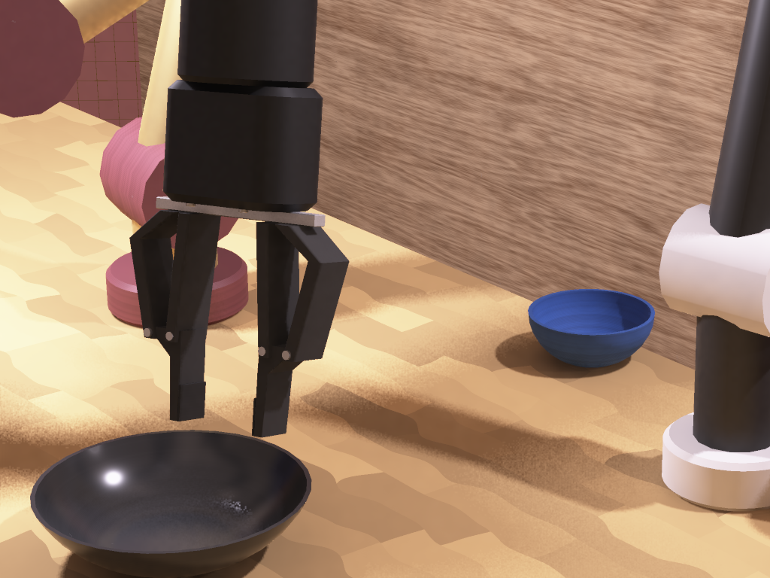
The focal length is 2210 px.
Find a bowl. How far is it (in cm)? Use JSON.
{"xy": [591, 315], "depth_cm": 173.3}
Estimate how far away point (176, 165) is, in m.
1.090
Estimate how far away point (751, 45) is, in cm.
140.3
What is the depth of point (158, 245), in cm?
113.0
